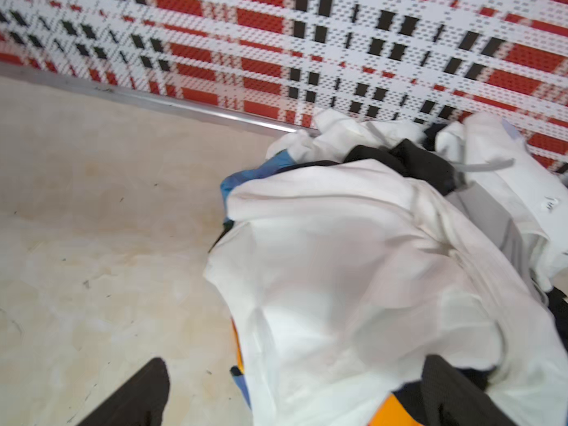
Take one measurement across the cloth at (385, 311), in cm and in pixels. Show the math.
True span ≈ 24.6 cm
Edges: (234, 321), (534, 302)
Apparent span = √((534 − 234)² + (321 − 302)²) = 301 px
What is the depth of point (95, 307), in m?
0.32
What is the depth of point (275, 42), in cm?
40.2
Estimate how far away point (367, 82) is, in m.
0.43
